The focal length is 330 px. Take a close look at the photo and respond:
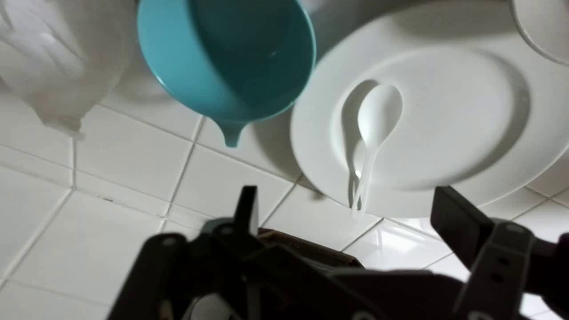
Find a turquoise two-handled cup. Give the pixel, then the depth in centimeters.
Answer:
(178, 57), 20.2 centimeters

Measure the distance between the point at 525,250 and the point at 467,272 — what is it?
15.08 inches

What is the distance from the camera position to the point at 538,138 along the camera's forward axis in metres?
0.25

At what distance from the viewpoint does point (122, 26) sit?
22.3 centimetres

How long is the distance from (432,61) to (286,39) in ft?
0.33

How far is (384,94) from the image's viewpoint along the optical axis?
24.3 centimetres

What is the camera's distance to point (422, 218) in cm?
35.8

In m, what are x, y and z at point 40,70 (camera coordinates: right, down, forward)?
(-0.171, -0.063, 0.228)

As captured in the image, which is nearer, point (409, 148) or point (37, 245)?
point (409, 148)

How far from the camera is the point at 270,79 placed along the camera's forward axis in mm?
222

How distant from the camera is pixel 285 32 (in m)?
0.22

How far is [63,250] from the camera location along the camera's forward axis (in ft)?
1.11

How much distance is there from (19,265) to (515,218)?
498mm

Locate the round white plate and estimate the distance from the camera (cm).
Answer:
(458, 119), 25.5 cm

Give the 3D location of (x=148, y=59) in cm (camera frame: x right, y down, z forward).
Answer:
(-7.6, -5.6, 18.1)

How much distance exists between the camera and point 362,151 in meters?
0.29

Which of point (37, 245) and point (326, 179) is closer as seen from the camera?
point (326, 179)

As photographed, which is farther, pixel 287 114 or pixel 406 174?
pixel 406 174

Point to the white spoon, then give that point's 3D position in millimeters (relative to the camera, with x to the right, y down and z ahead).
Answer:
(377, 115), at (72, -36, 256)

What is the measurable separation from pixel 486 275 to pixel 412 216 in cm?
25.2
